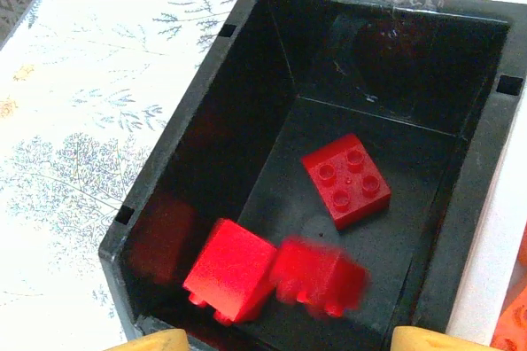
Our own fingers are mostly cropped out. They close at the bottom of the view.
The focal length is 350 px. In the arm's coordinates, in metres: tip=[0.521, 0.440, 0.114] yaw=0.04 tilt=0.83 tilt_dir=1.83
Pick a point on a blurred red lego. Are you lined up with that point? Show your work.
Blurred red lego: at (319, 276)
Going straight down, the gripper lands at: (329, 344)
Offset right in the image ≈ 0.001 m
Offset up in the image ≈ 0.027 m
Image right, in the arm's axes = (cos(yaw), sin(yaw)) = (cos(0.04), sin(0.04)) = (0.999, 0.040)
Image up, in the arm's axes = (-sin(yaw), cos(yaw)) = (-0.040, 0.999)
Move = offset right × image right + offset up × image up = 0.001 × (0.999, 0.040) + 0.027 × (-0.040, 0.999) = (0.000, 0.027) m
New position = tip + move = (0.521, 0.440) + (0.000, 0.027) = (0.521, 0.467) m
Length of the move = √(0.000² + 0.027²) = 0.027 m
Lined up (within 0.02 m)? 0.027 ≥ 0.02, so no
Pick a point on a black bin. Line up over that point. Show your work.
Black bin: at (482, 177)
Going straight down, the gripper lands at: (329, 344)
Offset right in the image ≈ 0.059 m
Offset up in the image ≈ 0.047 m
Image right, in the arm's axes = (cos(yaw), sin(yaw)) = (cos(0.04), sin(0.04)) = (0.999, 0.040)
Image up, in the arm's axes = (-sin(yaw), cos(yaw)) = (-0.040, 0.999)
Move = offset right × image right + offset up × image up = 0.059 × (0.999, 0.040) + 0.047 × (-0.040, 0.999) = (0.057, 0.049) m
New position = tip + move = (0.521, 0.440) + (0.057, 0.049) = (0.578, 0.489) m
Length of the move = √(0.057² + 0.049²) = 0.075 m
Lined up already (within 0.02 m)? 0.075 ≥ 0.02, so no
